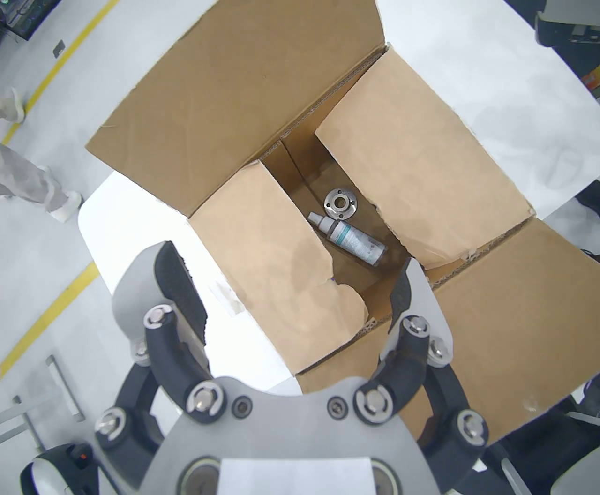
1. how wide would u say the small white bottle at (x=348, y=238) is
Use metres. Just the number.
0.040
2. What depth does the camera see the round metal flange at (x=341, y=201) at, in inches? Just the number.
15.6
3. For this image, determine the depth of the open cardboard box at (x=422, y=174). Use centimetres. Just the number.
23.8
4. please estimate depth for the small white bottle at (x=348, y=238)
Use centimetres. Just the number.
36.1
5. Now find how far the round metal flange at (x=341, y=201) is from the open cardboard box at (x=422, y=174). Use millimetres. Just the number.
167
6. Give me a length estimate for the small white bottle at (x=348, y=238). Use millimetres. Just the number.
138
